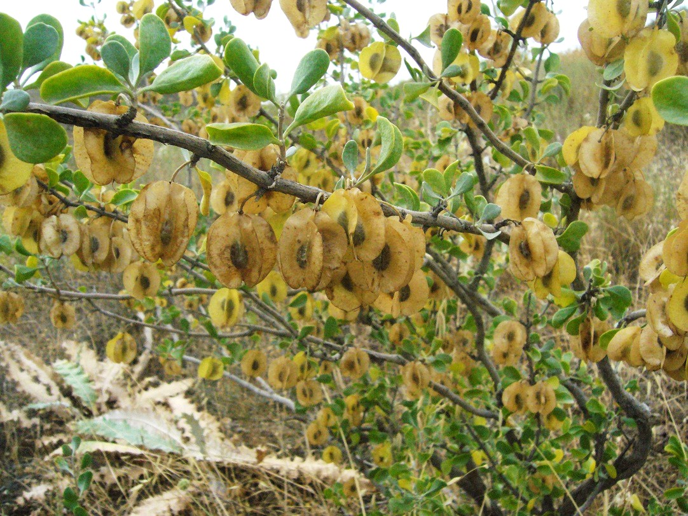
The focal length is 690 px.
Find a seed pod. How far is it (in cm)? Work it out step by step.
Pixel: (162, 222)
Endpoints: (153, 261), (171, 182)
Span in the image = √((171 − 153)² + (261 − 182)²) = 81 px
True span ≈ 2.4 cm
Distance = focal length × true span ÷ span in the image = 690 × 2.4 ÷ 81 = 20.4 cm
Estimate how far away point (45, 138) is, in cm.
16.9
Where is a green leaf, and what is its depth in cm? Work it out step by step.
Pixel: (80, 84)
Endpoints: (41, 89), (118, 79)
Span in the image = √((118 − 41)² + (89 − 79)²) = 78 px
True span ≈ 2.0 cm
Distance = focal length × true span ÷ span in the image = 690 × 2.0 ÷ 78 = 17.7 cm
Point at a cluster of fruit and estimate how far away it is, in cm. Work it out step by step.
Pixel: (612, 166)
Endpoints: (587, 126), (642, 215)
Span in the image = √((642 − 587)² + (215 − 126)²) = 105 px
True span ≈ 4.4 cm
Distance = focal length × true span ÷ span in the image = 690 × 4.4 ÷ 105 = 28.9 cm
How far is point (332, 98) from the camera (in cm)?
19.0
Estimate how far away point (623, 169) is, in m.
0.291
